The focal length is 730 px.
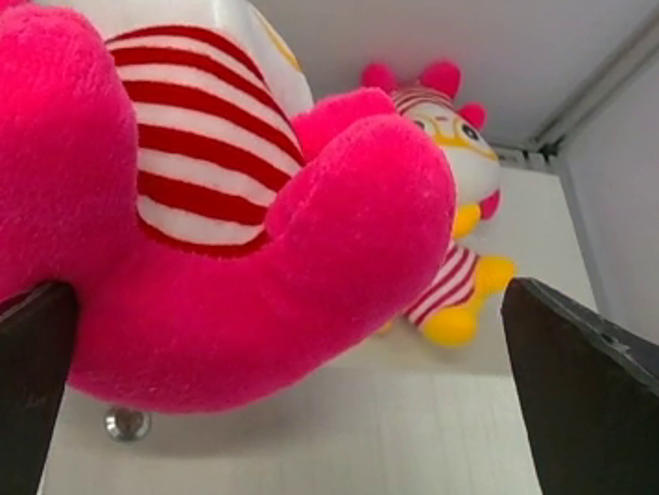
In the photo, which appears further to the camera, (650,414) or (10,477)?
(10,477)

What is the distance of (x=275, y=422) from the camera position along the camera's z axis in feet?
0.703

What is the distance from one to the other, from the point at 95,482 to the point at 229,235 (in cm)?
8.2

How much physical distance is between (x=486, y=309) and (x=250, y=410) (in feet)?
1.733

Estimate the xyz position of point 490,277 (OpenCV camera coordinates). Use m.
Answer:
(0.138, 0.025, 0.630)

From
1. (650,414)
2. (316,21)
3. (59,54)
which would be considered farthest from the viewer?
(316,21)

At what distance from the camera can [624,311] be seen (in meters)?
0.769

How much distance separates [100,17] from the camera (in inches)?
7.13

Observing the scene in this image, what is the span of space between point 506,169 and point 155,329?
0.719 metres

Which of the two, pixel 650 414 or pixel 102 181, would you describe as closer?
pixel 650 414

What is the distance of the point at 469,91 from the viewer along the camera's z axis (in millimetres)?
818

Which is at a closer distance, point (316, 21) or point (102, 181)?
point (102, 181)

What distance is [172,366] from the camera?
151 mm

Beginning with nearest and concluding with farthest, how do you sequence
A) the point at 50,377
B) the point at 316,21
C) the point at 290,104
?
the point at 50,377 < the point at 290,104 < the point at 316,21

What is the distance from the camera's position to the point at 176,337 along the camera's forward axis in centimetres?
14.8

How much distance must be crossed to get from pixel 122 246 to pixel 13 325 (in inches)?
1.12

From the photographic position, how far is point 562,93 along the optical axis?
83.3 centimetres

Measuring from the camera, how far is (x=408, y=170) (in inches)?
5.54

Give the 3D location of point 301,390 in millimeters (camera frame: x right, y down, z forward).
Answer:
(-8, 43, 222)

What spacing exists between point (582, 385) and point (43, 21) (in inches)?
4.10

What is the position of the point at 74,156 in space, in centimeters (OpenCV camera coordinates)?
(-4.3, -1.5, 12.0)

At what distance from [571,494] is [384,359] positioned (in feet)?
1.734

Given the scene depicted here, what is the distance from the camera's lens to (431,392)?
0.239m
